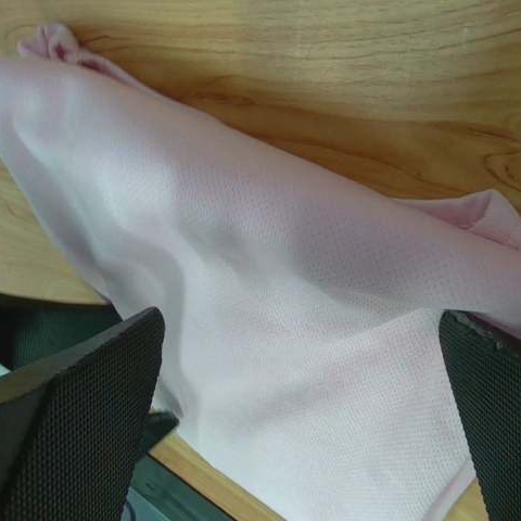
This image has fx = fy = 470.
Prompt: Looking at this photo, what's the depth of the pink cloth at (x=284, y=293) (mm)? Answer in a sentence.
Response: The image puts the pink cloth at (x=284, y=293) at a depth of 167 millimetres.

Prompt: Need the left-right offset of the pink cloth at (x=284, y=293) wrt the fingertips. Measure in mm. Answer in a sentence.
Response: The lateral offset of the pink cloth at (x=284, y=293) from the gripper fingertips is 7 millimetres left.

